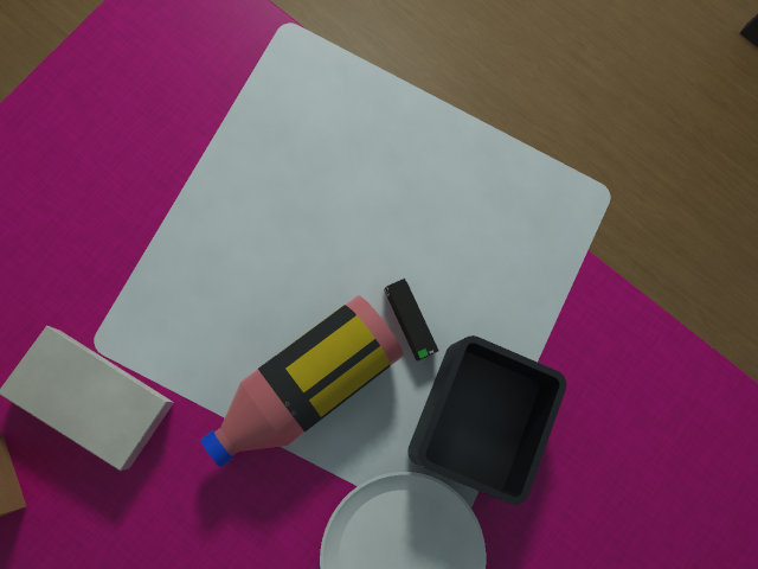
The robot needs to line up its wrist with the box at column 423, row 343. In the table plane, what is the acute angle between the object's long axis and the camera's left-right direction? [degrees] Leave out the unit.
65
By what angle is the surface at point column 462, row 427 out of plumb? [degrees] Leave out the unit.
90
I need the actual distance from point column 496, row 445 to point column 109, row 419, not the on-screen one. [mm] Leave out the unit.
348
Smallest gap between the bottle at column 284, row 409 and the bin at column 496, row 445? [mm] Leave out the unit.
40
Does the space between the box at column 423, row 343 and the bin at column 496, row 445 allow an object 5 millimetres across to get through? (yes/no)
Yes.
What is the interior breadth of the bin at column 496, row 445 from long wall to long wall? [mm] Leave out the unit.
89
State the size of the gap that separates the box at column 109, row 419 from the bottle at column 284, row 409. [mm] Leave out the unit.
42
